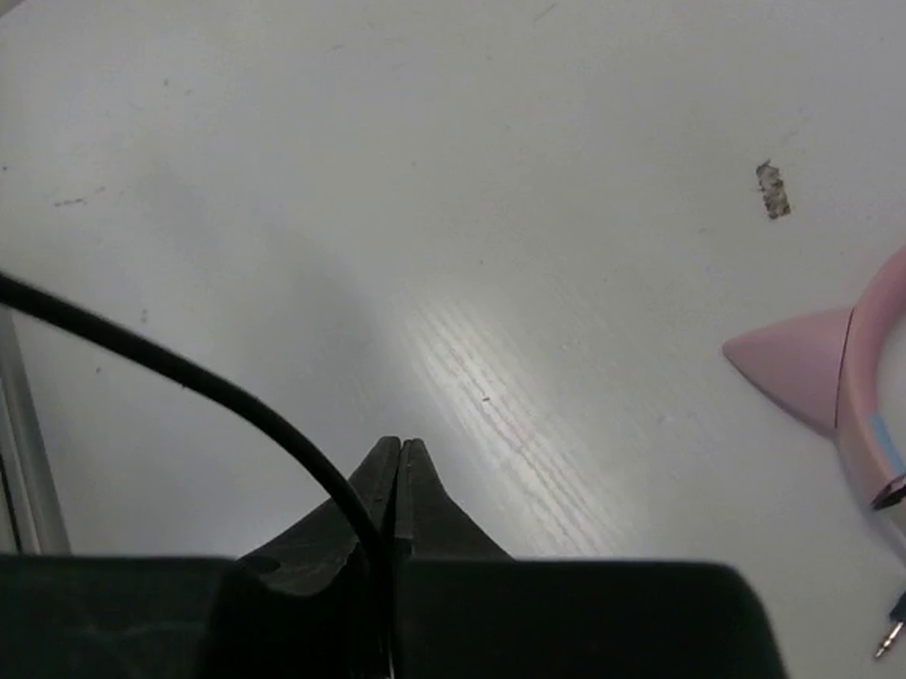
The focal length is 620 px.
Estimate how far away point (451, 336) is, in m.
0.300
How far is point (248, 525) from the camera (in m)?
0.292
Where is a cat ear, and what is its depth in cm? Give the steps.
Location: (791, 358)
Edges: (724, 353), (838, 370)
Apparent span = √((838 − 724)² + (370 − 353)²) = 115 px
Actual span ≈ 4.2 cm
Depth = focal length × actual span ÷ apparent span = 620 × 4.2 ÷ 115 = 22.6 cm
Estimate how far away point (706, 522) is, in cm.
23.9
